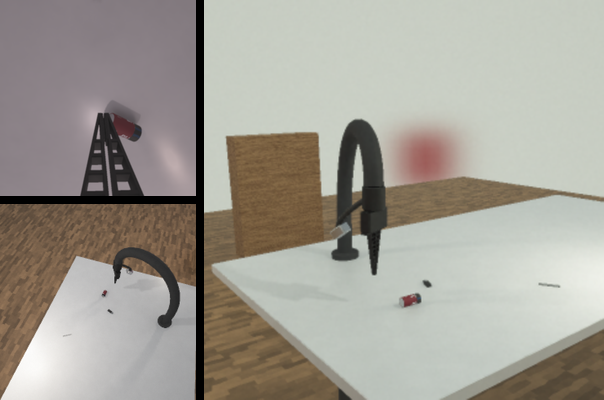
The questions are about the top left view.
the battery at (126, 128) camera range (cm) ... 21
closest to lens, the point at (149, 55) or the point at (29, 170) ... point at (149, 55)
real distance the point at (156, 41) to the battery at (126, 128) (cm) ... 11
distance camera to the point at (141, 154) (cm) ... 28
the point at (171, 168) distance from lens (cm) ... 31
